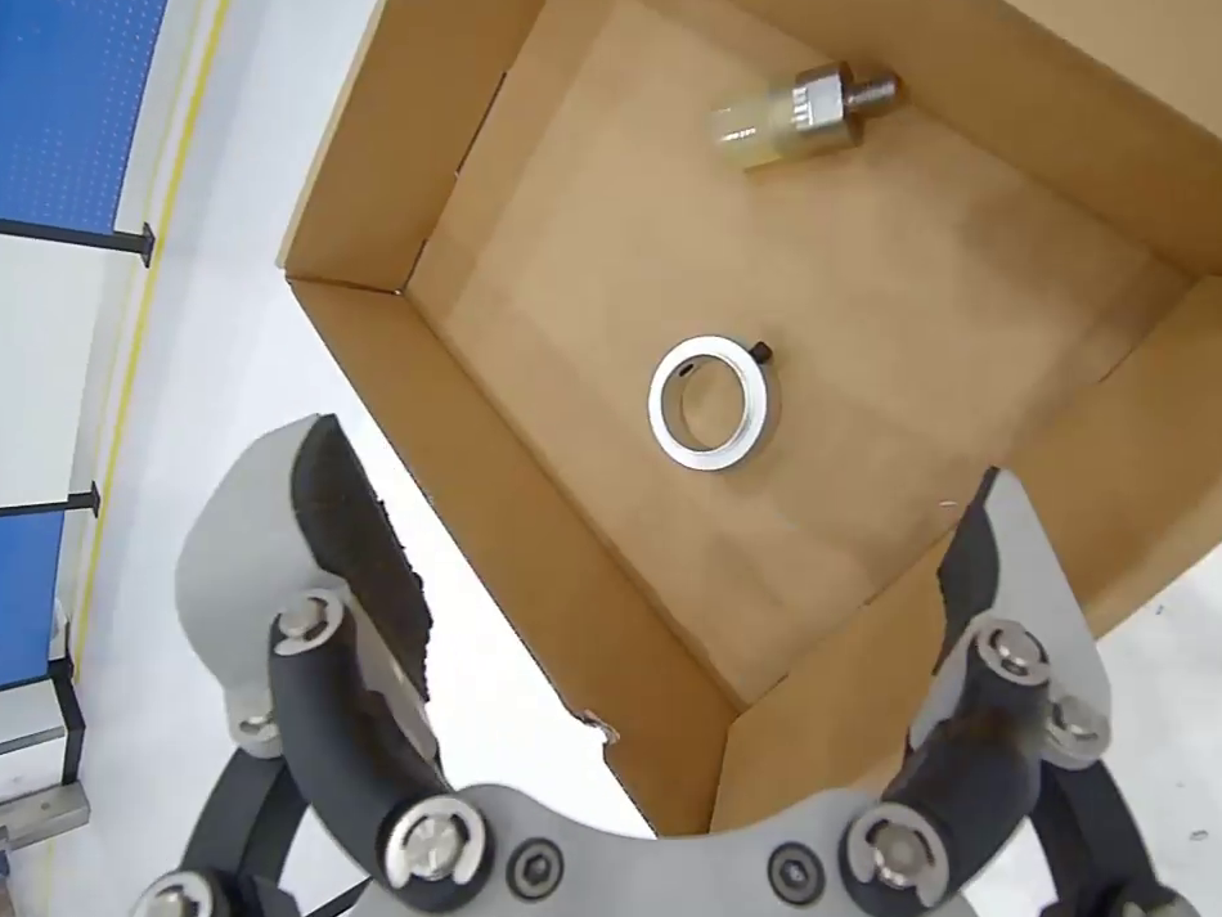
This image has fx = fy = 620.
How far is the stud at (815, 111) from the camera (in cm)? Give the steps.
Real size ~ 6.4 cm
Edges: (712, 137), (902, 90)
Size in the image = sqrt((902 - 712)**2 + (137 - 90)**2) = 196 px
Distance from the camera = focal length * real size / size in the image = 620 * 6.4 / 196 = 20.2 cm
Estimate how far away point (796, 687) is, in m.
0.208
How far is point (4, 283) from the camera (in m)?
1.897
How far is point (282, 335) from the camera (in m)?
1.684
